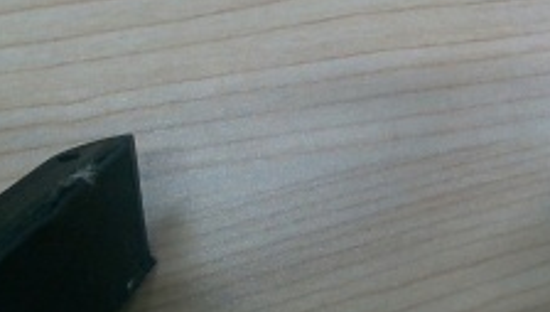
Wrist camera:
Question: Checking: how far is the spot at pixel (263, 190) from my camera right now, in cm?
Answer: 10.7 cm

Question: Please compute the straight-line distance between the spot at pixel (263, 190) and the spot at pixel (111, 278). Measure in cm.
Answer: 3.5 cm

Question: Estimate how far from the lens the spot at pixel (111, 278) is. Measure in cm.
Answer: 8.2 cm

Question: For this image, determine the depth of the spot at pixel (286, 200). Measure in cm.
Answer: 10.6 cm

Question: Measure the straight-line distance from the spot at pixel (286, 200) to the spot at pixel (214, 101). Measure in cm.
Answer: 2.7 cm

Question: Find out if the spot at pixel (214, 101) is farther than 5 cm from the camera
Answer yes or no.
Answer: yes

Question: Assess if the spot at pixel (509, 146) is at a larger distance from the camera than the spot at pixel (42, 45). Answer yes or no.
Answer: no

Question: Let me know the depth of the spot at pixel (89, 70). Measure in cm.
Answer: 12.3 cm

